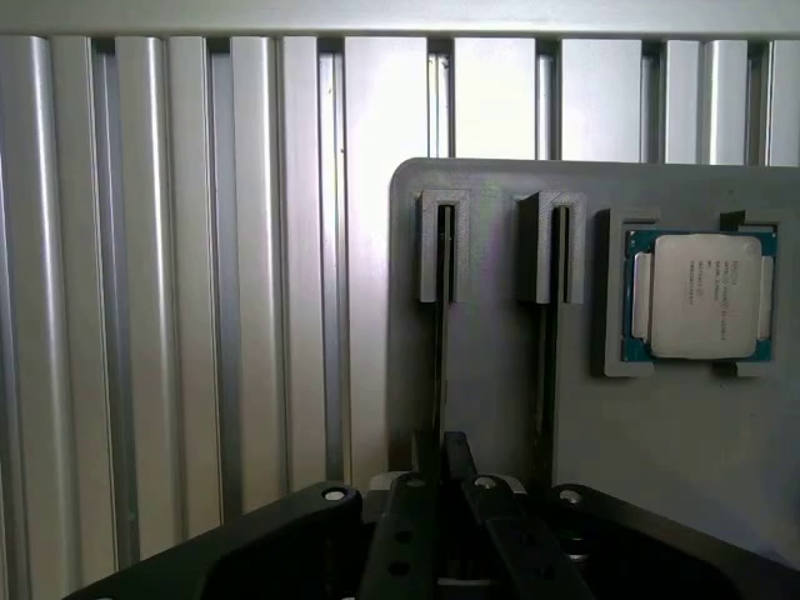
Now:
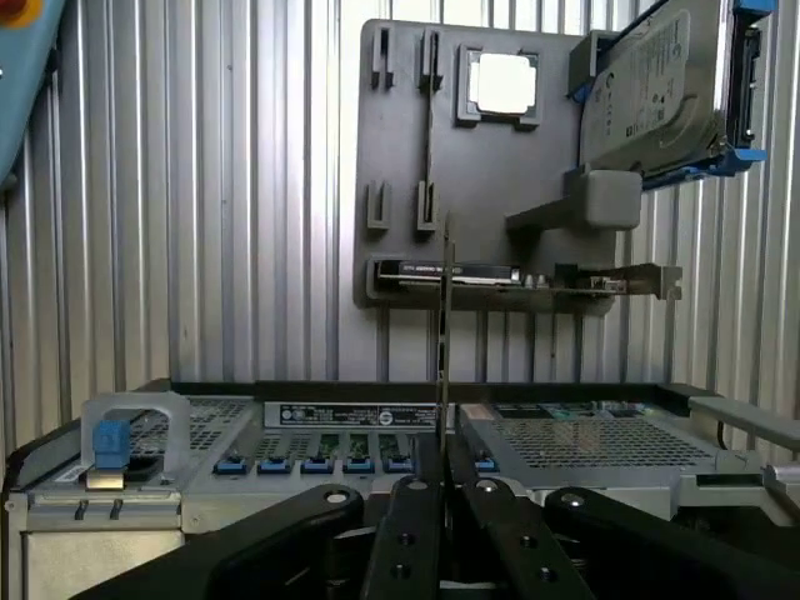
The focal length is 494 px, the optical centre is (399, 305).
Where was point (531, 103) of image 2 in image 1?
[764, 331]
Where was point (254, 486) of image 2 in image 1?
out of view
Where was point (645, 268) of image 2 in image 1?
out of view
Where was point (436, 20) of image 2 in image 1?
[548, 151]
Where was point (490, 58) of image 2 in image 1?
[678, 241]
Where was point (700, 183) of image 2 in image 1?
out of view
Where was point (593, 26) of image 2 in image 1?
out of view
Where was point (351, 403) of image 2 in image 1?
out of view
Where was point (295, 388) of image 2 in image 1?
out of view
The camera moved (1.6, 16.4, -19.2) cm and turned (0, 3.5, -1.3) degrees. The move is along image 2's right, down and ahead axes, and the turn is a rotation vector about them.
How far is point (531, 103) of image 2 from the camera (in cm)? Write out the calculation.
Match in image 1: (764, 331)
Lens distortion: small
With the camera's turn undone = (764, 331) rotated by (0, -3.5, 1.3) degrees = (719, 338)
Shift in y = 338 − 103 = 235 px
Pixels from centre = 338 − 305 = 33 px
Depth = (focal length × move down − pixels from centre × move ahead) ÷ shift = (494 × 16.4 − 33 × (-19.2)) ÷ 235 = (8101.6 − (-633.6)) ÷ 235 = 8735.2 ÷ 235 = 37.2 cm
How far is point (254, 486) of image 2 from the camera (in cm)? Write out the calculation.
Match in image 1: out of view, so can't triangulate
Depth ≈ 22.0 cm
